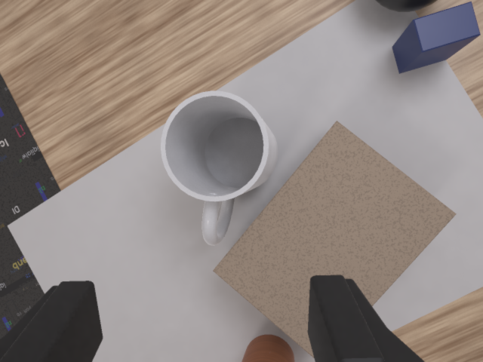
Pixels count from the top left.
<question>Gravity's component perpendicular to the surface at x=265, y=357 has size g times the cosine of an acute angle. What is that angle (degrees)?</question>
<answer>89°</answer>
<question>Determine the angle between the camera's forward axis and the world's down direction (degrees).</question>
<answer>9°</answer>
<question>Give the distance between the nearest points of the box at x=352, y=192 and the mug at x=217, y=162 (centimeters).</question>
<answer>1cm</answer>
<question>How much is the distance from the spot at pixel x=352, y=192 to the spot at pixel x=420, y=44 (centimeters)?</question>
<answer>11cm</answer>
